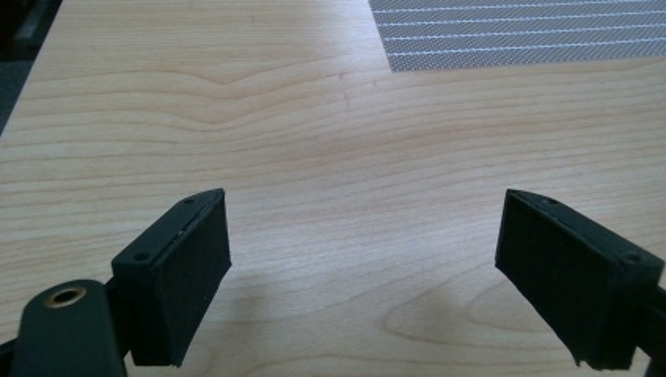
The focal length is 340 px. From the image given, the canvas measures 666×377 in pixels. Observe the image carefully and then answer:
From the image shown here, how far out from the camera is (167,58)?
0.564 ft

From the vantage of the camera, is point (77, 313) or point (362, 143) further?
point (362, 143)

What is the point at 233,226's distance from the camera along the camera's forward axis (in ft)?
0.424

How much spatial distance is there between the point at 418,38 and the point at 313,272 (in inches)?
5.56

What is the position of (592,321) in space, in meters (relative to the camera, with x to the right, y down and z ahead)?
(0.051, 0.026, 0.066)

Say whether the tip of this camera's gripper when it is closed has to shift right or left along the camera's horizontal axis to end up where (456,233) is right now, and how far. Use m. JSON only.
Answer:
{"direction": "right", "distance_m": 0.038}

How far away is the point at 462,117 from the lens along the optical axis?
0.527ft

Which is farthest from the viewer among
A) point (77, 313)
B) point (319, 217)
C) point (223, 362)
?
point (319, 217)

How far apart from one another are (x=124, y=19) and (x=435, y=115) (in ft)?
0.569

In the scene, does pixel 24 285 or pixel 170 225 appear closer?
pixel 170 225

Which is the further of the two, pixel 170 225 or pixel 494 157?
pixel 494 157

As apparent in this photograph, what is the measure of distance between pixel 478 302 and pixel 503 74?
0.121 metres

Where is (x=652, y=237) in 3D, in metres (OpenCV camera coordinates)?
(0.127, 0.020, 0.133)

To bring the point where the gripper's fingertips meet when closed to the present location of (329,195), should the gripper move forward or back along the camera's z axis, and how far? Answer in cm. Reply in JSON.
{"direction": "forward", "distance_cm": 2.5}

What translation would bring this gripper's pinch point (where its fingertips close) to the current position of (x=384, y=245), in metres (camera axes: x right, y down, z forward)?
(0.009, 0.015, 0.015)

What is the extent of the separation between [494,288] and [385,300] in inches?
1.56

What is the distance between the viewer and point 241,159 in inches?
5.68

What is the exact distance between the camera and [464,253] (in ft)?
0.418

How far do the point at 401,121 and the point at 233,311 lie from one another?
0.351 feet

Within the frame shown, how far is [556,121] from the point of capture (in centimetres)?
16.2

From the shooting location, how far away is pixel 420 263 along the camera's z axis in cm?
12.5

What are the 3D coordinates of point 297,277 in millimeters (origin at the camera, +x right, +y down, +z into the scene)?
(-12, 32, 121)

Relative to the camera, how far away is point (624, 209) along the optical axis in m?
0.139

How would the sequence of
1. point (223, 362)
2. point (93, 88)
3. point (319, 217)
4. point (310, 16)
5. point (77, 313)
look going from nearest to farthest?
point (77, 313), point (223, 362), point (319, 217), point (93, 88), point (310, 16)

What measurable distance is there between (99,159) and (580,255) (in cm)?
16.7

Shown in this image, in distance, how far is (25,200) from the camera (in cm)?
13.1

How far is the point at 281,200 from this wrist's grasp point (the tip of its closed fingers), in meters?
0.038
